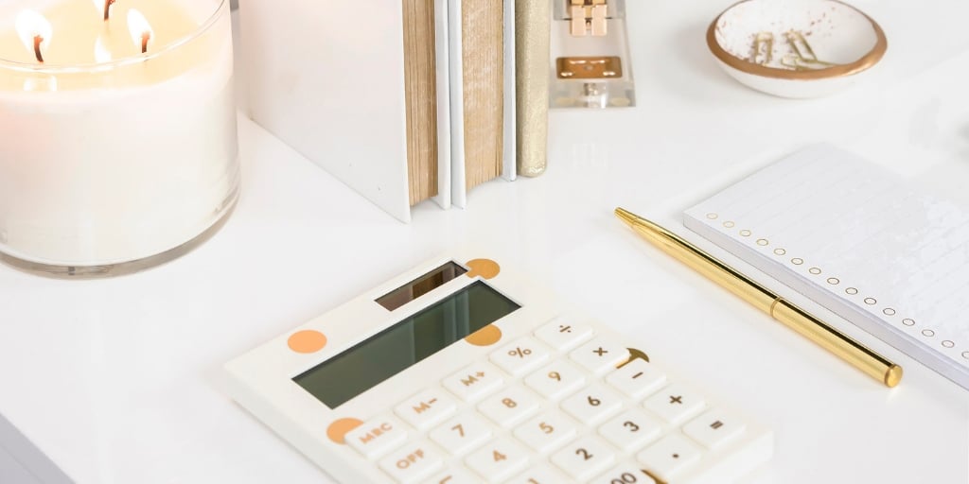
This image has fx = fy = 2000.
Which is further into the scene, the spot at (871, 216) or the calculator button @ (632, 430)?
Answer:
The spot at (871, 216)
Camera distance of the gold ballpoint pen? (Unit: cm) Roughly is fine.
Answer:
72 cm
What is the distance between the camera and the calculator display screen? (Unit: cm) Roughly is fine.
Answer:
69 cm
